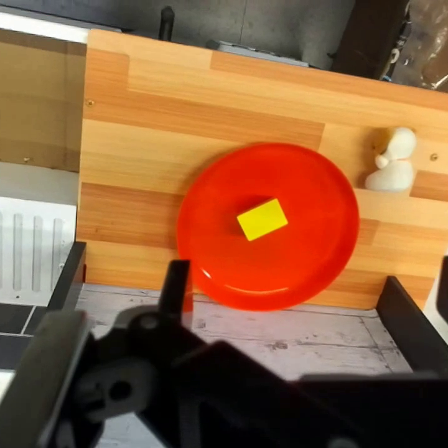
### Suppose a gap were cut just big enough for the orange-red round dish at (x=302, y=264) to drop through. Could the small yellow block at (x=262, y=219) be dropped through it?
yes

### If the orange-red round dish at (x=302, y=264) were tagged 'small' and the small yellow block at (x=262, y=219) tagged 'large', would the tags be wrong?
yes

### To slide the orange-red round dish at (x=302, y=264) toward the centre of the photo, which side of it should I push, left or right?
right

